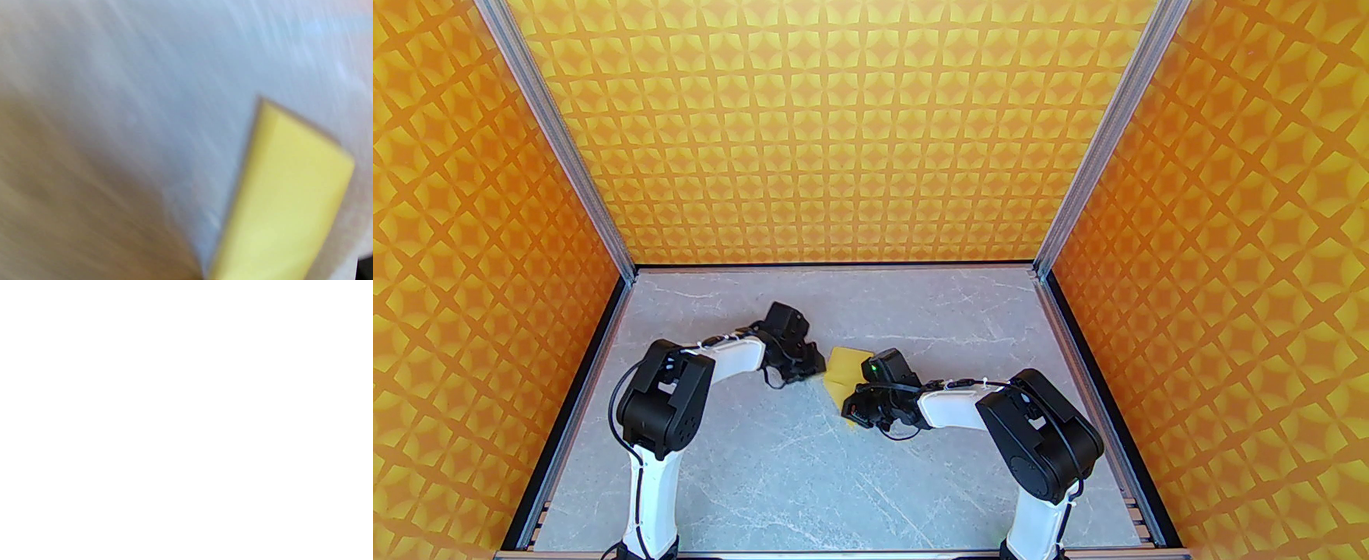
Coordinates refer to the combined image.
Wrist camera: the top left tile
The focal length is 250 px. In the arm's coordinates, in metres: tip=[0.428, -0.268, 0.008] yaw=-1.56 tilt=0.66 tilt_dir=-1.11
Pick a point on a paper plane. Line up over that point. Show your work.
Paper plane: pixel (286, 201)
Going straight down, the gripper lands at: (183, 277)
Offset right in the image ≈ 0.053 m
Offset up in the image ≈ 0.023 m
Image right, in the arm's axes = (cos(yaw), sin(yaw)) = (cos(-1.56), sin(-1.56)) = (0.011, -1.000)
Image up, in the arm's axes = (-sin(yaw), cos(yaw)) = (1.000, 0.011)
Move = offset right × image right + offset up × image up = 0.053 × (0.011, -1.000) + 0.023 × (1.000, 0.011) = (0.024, -0.053) m
Target = tip + move = (0.428, -0.268) + (0.024, -0.053) = (0.452, -0.321) m
Length of the move = √(0.024² + (-0.053)²) = 0.058 m
Lined up before moving (within 0.02 m)? 0.058 ≥ 0.02, so no
